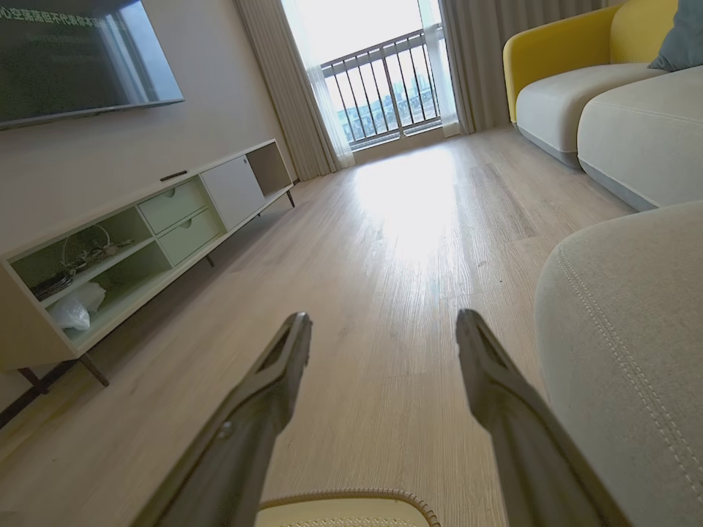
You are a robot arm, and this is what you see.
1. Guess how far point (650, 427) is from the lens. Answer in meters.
0.23 m
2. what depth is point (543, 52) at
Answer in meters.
2.13 m
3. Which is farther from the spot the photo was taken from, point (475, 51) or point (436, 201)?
point (475, 51)
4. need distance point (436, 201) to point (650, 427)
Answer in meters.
1.62 m
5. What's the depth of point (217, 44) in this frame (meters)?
2.67 m
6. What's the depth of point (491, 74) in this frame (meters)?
2.92 m
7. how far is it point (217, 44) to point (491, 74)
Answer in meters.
2.15 m
